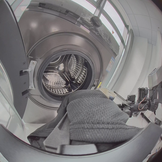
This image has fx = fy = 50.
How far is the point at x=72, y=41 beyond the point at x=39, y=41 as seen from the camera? About 6.0 cm
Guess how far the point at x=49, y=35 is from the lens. About 13.4 cm
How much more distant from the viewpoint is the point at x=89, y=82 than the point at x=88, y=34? About 16.8 cm
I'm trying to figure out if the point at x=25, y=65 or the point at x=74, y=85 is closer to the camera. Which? The point at x=25, y=65
